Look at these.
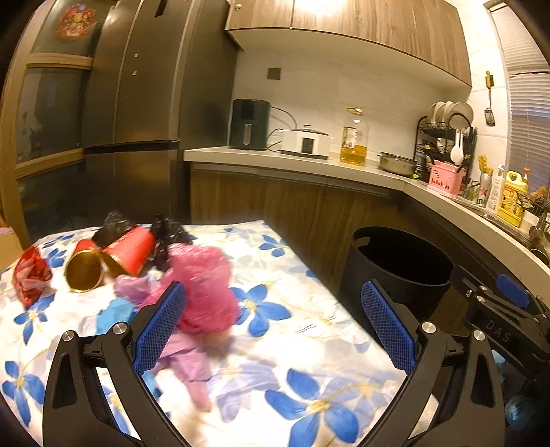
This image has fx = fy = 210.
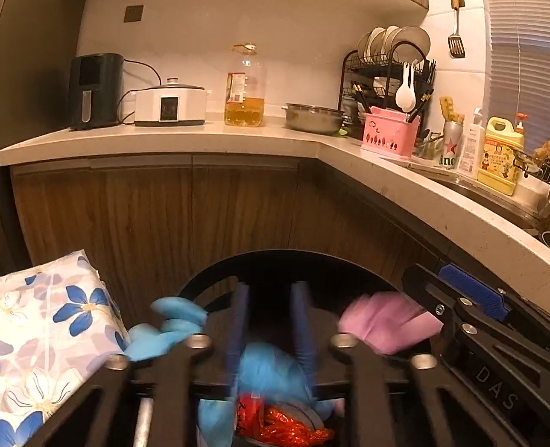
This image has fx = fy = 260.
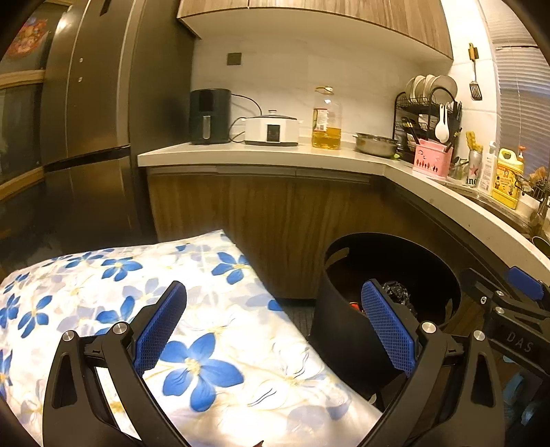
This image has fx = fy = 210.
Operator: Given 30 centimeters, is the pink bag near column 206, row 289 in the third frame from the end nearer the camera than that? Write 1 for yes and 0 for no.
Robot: 1
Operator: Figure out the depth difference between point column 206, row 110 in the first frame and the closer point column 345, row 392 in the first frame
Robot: Around 81.8 centimeters deeper.
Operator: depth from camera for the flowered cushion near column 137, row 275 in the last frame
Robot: Around 33.0 centimeters.
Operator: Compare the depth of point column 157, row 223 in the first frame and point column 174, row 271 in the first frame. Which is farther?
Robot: I'd go with point column 157, row 223 in the first frame.
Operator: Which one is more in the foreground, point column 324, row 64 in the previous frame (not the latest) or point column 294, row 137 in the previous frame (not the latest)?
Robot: Point column 294, row 137 in the previous frame (not the latest), I think.
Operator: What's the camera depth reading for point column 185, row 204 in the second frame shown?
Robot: Its depth is about 69.9 centimeters.
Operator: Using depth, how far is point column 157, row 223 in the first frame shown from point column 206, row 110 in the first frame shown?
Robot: Straight line: 89.9 centimeters.
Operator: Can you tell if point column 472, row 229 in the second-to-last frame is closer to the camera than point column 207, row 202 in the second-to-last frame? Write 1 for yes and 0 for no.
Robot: 1
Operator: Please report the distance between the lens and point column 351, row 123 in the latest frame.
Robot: 116.4 centimeters.
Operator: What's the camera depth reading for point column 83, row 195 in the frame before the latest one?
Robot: Depth: 59.9 centimeters.
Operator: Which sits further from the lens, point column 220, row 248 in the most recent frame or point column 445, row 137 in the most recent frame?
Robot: It's point column 445, row 137 in the most recent frame.
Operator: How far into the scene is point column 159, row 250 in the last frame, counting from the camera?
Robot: 43.3 centimeters, roughly.
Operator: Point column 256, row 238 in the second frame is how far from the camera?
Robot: Around 80.3 centimeters.
